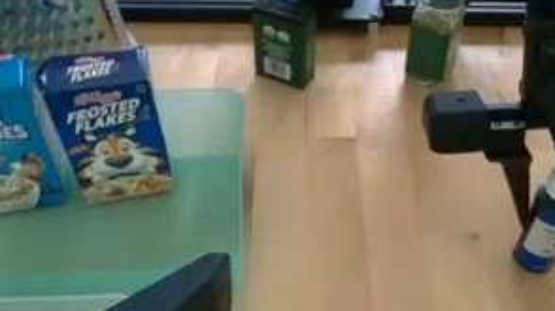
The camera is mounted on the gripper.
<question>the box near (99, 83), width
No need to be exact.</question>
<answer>About 7 centimetres.</answer>
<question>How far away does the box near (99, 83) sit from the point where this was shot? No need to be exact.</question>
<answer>43 centimetres or so.</answer>
